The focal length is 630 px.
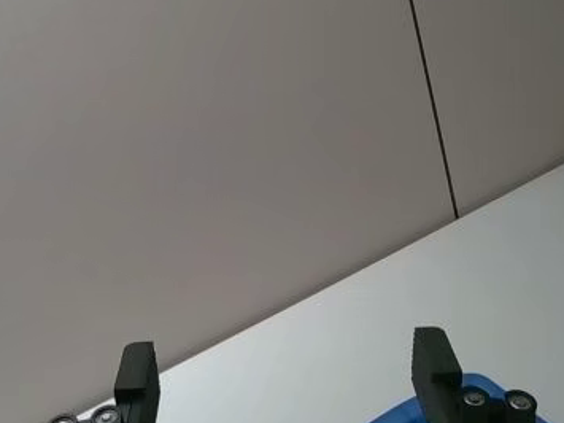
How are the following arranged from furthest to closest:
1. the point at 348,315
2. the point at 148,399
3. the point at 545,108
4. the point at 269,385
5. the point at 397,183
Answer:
the point at 545,108 → the point at 397,183 → the point at 348,315 → the point at 269,385 → the point at 148,399

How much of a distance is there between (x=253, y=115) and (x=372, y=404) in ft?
0.850

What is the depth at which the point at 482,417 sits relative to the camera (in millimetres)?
156

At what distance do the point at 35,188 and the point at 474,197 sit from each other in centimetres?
45.9

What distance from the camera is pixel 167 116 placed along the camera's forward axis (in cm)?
52.8

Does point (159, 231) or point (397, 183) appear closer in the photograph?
point (159, 231)

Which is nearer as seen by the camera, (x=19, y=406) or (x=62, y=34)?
(x=62, y=34)

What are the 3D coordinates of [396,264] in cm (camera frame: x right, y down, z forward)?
(11.3, 5.2, 63.9)

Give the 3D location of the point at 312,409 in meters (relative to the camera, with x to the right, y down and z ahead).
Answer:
(0.022, 0.149, 0.494)

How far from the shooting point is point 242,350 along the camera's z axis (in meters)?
0.579

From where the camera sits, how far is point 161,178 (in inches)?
21.28

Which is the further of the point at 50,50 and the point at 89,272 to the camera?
the point at 89,272

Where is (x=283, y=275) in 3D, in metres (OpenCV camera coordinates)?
(0.001, 0.062, 0.621)

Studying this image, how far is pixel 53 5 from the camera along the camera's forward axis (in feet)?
1.528

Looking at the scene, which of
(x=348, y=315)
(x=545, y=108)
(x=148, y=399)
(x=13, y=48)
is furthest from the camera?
(x=545, y=108)

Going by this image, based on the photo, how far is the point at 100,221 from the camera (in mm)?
527

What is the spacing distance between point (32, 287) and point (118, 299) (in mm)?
74

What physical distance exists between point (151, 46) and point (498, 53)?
14.74 inches

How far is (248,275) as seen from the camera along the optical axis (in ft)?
1.982

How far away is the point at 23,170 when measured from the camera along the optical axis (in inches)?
19.26

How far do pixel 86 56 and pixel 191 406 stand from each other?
29.7 centimetres

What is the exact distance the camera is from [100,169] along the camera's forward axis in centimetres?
51.6
